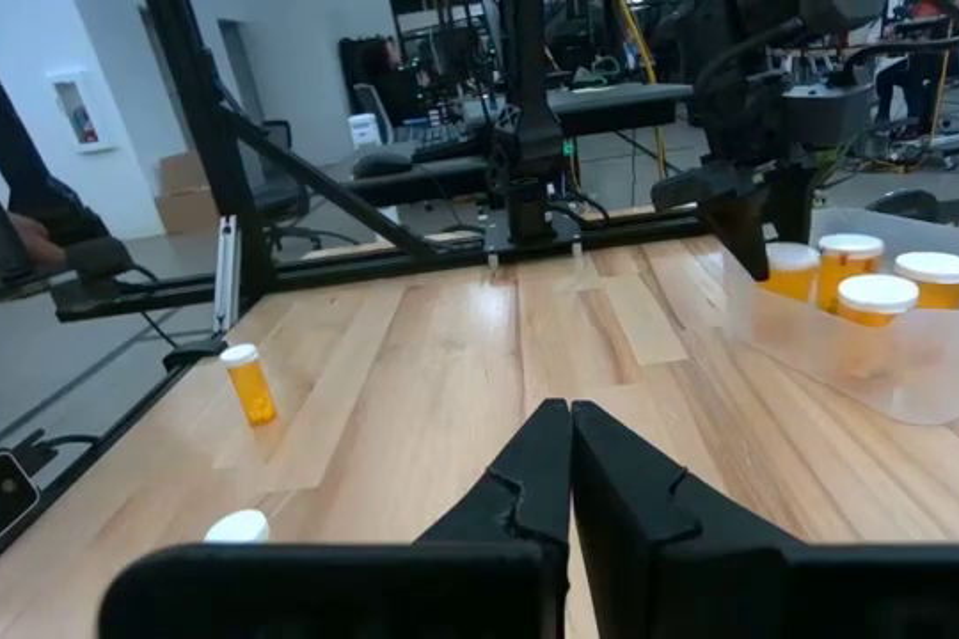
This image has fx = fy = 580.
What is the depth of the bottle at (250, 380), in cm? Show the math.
Real span ≈ 6.3 cm
Opposite edges: (235, 347), (269, 421)
Span in pixels = √((269 − 235)² + (421 − 347)²) = 81 px
Depth = focal length × real span / span in pixels = 580 × 6.3 / 81 = 45.1 cm
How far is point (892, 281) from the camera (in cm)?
37.2
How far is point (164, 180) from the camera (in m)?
4.61
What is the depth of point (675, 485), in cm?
7.1
